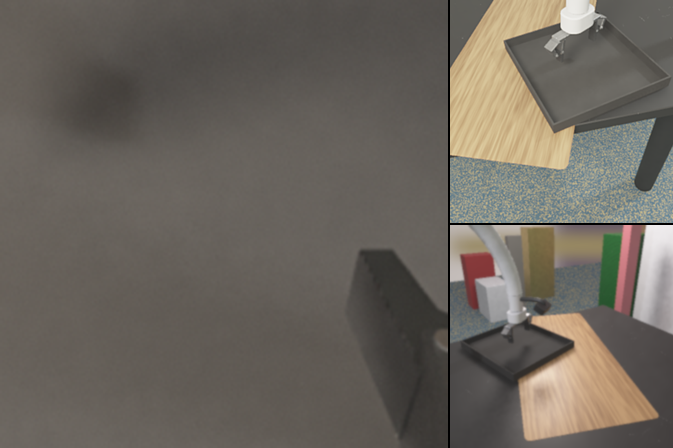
which one closer to camera, the tray at 112,84 or the surface at 262,205? -> the tray at 112,84
Distance between the tray at 112,84 and the surface at 135,53 please -> 0.4 inches
Give me the range from the camera to the surface at 235,229. -> 7.0 inches
Which one is closer to the lens, the surface at 361,401 or the surface at 180,273, in this image? -> the surface at 180,273
Let me know the depth of the surface at 135,53. -> 5.8 inches
Distance of the surface at 275,413 from the lens? -> 8.6 inches
Determine the distance from the surface at 235,229 to the surface at 275,413. -> 2.8 inches
